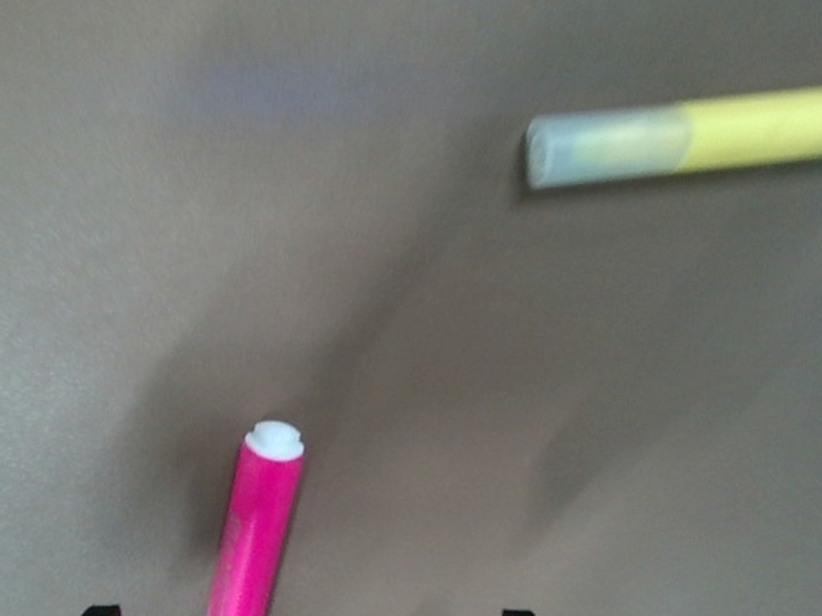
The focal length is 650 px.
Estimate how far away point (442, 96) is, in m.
0.157
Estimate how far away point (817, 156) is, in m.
0.174
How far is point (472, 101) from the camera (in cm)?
15.9
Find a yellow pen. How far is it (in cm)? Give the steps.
Pixel: (707, 134)
Edges: (703, 100), (711, 171)
Size in the image = √((711 - 703)² + (171 - 100)²) = 71 px
Real size ≈ 1.8 cm
Depth = focal length × real size / size in the image = 650 × 1.8 / 71 = 16.5 cm
